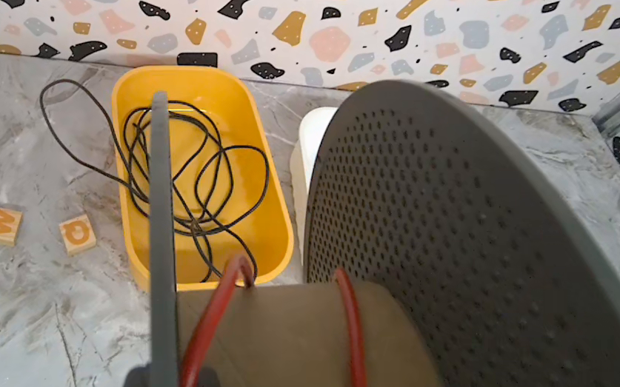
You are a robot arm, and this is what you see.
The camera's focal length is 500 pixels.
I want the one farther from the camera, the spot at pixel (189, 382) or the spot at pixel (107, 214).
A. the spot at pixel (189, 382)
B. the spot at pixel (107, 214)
B. the spot at pixel (107, 214)

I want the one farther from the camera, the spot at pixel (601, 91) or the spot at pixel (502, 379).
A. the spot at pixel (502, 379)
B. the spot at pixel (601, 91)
B. the spot at pixel (601, 91)

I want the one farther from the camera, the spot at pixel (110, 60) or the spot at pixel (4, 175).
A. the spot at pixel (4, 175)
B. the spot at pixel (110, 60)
B. the spot at pixel (110, 60)

